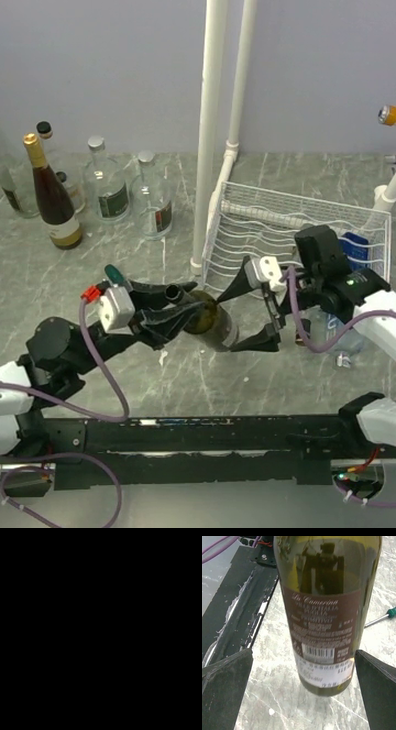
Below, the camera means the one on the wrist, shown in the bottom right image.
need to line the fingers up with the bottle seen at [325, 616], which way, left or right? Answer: Pretty sure it's right.
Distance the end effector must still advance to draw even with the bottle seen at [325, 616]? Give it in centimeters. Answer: That'd be 0.7 cm.
